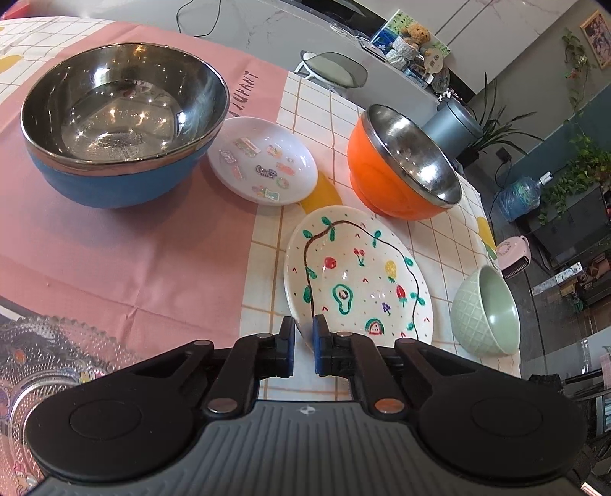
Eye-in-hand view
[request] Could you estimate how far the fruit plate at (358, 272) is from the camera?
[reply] 21.6 centimeters
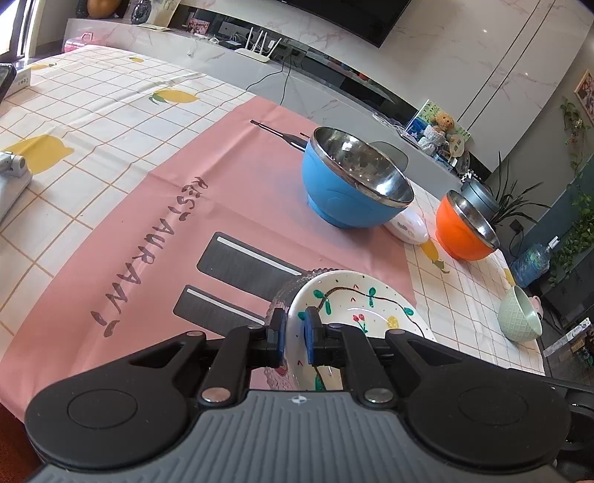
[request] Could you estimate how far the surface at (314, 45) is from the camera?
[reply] 130.8 centimeters
